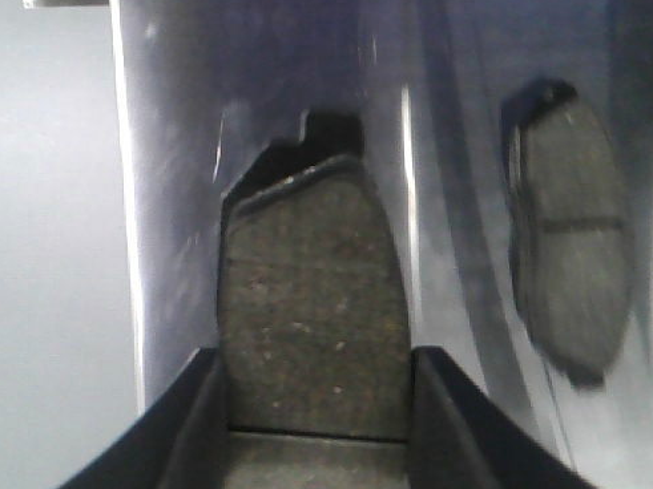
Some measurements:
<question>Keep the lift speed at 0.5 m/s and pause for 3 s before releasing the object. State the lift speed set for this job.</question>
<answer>0.5 m/s</answer>
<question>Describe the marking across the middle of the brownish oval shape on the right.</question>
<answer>A thin dark line</answer>
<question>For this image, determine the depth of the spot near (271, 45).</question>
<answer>About 10.1 inches</answer>
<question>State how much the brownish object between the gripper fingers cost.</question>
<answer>I can't tell its cost from the photo.</answer>
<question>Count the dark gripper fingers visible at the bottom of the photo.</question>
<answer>Two</answer>
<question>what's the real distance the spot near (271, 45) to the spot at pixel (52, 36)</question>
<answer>About 31.8 inches</answer>
